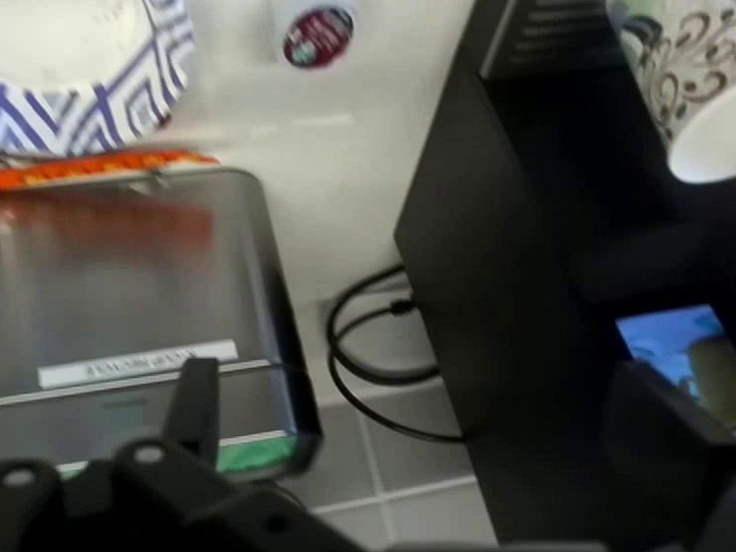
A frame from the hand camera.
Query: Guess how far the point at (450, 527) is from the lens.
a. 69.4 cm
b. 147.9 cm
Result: a. 69.4 cm
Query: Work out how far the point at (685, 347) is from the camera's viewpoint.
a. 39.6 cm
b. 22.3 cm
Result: a. 39.6 cm
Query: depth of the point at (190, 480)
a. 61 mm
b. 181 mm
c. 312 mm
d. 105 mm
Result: d. 105 mm
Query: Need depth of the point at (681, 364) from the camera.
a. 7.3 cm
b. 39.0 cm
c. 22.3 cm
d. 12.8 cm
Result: b. 39.0 cm
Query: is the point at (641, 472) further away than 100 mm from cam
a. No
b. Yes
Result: b. Yes
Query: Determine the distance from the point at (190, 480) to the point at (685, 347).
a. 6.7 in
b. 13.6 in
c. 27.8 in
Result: b. 13.6 in
